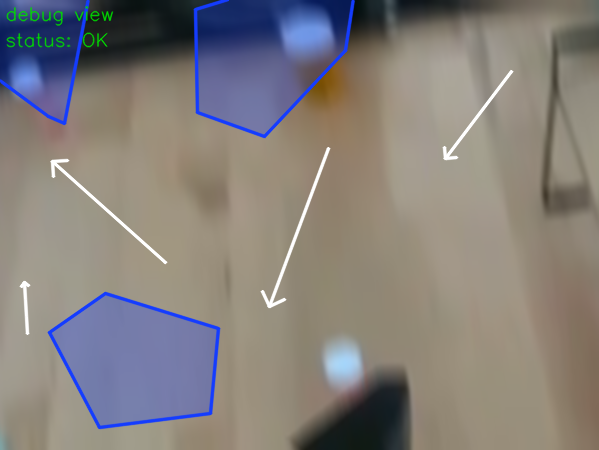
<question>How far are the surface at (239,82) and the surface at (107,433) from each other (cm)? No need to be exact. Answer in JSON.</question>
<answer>{"result_cm": 37}</answer>
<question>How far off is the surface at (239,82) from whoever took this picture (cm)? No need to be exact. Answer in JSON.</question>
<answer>{"result_cm": 85}</answer>
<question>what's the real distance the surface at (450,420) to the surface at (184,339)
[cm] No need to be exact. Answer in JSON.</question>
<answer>{"result_cm": 23}</answer>
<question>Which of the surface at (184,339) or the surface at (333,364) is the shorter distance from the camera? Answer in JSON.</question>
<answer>{"result": "surface at (333,364)"}</answer>
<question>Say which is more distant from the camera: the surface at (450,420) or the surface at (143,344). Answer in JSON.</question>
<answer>{"result": "surface at (143,344)"}</answer>
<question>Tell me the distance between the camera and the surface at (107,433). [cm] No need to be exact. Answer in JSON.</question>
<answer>{"result_cm": 65}</answer>
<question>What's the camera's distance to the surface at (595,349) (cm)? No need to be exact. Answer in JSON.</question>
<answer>{"result_cm": 60}</answer>
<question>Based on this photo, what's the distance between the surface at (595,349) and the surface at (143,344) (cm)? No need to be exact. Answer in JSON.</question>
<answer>{"result_cm": 36}</answer>
